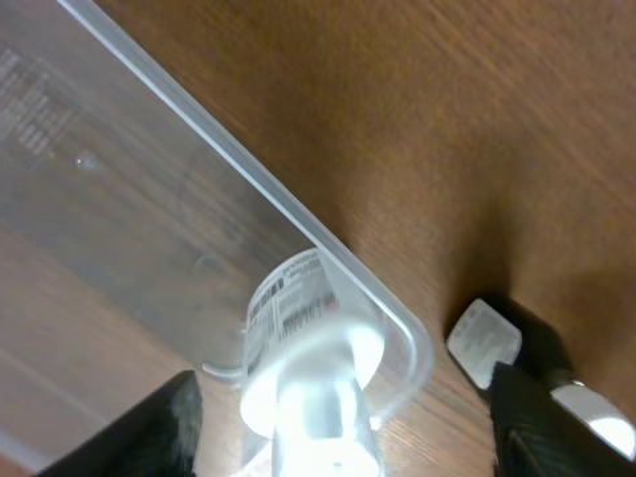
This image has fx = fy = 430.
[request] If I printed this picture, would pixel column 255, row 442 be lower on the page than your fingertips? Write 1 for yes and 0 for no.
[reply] 1.
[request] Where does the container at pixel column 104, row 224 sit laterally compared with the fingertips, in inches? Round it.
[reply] 5in left, roughly.
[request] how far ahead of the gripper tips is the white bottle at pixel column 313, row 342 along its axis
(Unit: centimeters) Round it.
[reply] Approx. 4cm.
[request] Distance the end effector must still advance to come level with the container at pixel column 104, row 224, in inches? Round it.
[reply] Approximately 5in.
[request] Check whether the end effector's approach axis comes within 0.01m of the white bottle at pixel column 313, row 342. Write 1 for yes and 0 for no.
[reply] 0
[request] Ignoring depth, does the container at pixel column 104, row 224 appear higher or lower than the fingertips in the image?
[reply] The container at pixel column 104, row 224 is higher in the image.
